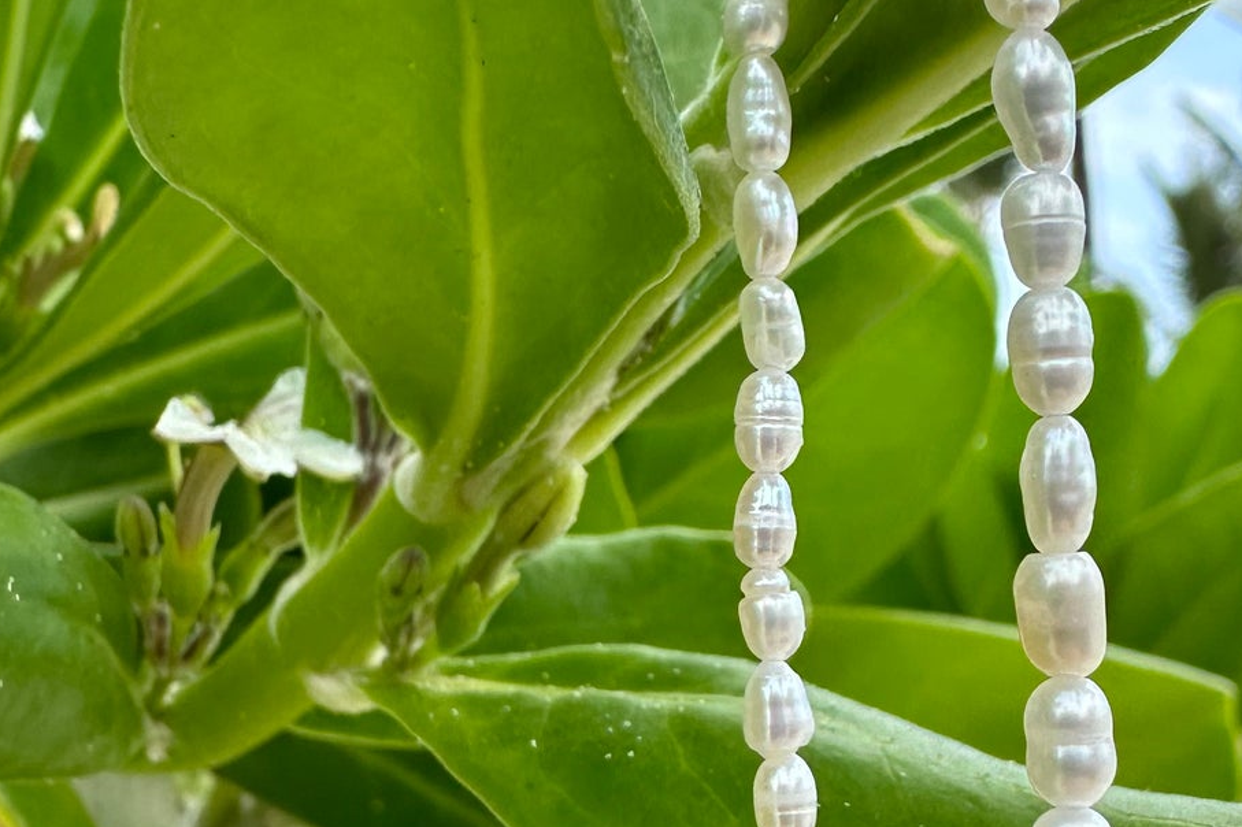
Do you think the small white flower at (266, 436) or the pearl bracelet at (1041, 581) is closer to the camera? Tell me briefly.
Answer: Should be the pearl bracelet.
